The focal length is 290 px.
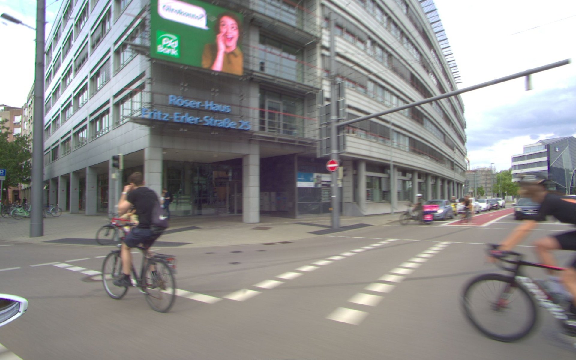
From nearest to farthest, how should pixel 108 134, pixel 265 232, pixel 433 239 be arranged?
1. pixel 433 239
2. pixel 265 232
3. pixel 108 134

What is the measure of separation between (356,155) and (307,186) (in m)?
4.13

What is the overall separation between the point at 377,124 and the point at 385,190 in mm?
6389

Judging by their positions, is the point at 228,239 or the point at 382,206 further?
the point at 382,206

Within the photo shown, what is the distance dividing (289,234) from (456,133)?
5159cm

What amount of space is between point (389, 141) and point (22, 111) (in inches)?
3231

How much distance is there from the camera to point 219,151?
16172 millimetres

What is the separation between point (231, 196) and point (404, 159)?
53.3 feet

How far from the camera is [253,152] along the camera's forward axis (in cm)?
1717

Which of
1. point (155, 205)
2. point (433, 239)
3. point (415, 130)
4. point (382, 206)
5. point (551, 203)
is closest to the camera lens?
point (551, 203)

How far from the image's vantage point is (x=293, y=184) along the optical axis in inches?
810

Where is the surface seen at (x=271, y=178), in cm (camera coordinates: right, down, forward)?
(-123, -48, 2201)

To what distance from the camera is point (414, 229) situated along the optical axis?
15240 millimetres

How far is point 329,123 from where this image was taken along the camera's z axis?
17.0 meters

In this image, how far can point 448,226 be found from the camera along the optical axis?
644 inches

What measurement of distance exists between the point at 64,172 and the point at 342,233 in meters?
30.3

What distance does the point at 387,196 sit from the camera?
27.8m

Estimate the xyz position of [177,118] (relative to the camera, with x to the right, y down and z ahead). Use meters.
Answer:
(-5.18, -3.01, 13.72)

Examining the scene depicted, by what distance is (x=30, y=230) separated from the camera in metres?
14.1

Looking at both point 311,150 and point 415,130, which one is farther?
point 415,130

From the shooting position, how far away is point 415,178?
3174cm

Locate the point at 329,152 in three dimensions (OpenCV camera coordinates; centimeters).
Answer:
(235, -182, 1683)

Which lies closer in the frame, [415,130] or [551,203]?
[551,203]
